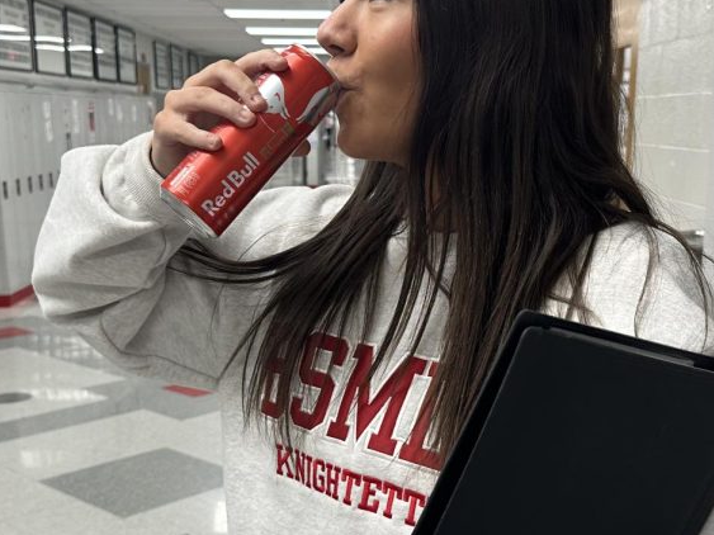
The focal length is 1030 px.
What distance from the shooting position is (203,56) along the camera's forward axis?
1923 centimetres

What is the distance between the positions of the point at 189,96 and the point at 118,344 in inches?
11.4

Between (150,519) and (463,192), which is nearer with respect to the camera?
(463,192)

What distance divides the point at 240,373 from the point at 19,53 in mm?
9042

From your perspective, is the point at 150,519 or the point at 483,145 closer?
the point at 483,145

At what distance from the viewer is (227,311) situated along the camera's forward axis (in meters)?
1.09

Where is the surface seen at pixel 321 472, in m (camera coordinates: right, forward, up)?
(-0.03, 0.91, -0.18)

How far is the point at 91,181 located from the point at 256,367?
0.23 m

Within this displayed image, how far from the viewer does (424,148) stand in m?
0.91

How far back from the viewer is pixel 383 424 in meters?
0.88

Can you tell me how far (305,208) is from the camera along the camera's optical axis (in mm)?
1113

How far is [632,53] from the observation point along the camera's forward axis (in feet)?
14.1

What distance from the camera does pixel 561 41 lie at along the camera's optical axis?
0.89 meters

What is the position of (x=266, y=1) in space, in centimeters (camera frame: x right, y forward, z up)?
(-83, 994, 247)

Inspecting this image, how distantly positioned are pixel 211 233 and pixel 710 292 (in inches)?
17.1

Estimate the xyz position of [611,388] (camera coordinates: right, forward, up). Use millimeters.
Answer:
(158, 631, -75)

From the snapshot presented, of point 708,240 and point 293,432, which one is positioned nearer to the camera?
point 293,432

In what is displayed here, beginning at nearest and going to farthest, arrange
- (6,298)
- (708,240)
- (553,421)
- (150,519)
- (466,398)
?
(553,421)
(466,398)
(708,240)
(150,519)
(6,298)

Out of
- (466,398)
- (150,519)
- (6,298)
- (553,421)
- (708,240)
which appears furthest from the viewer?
(6,298)

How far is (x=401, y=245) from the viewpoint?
0.99 meters

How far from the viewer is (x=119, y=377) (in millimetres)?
6013

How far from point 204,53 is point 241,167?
18647 mm

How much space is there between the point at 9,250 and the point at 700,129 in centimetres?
605
